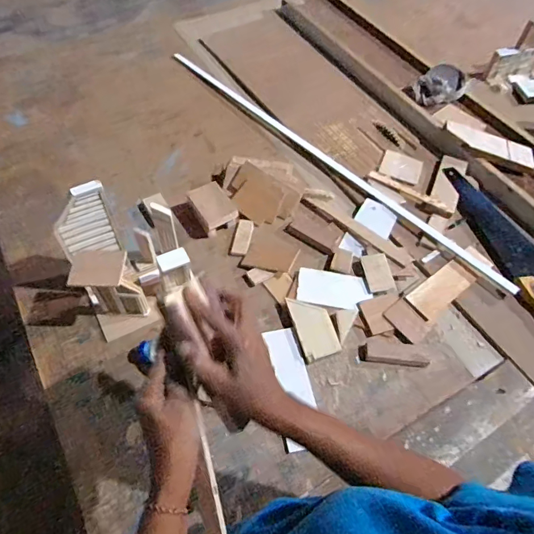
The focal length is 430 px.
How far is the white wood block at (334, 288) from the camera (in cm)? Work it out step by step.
Edge pixels: (297, 284), (372, 296)
True size: about 12.9 cm
Size in pixels = sqrt((372 - 297)^2 + (296 - 284)^2) = 76 px
Distance = focal length * true size / size in pixels = 430 * 12.9 / 76 = 73.0 cm
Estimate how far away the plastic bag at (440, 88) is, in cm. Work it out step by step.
Edge pixels: (412, 85), (469, 85)
True size: about 13.3 cm
Size in pixels = 469 - 412 = 57 px
Distance = focal length * true size / size in pixels = 430 * 13.3 / 57 = 100.3 cm
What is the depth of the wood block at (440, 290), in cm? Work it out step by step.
Edge pixels: (416, 311), (462, 267)
True size: about 10.8 cm
Size in pixels = sqrt((462 - 416)^2 + (311 - 267)^2) = 64 px
Distance = focal length * true size / size in pixels = 430 * 10.8 / 64 = 72.6 cm
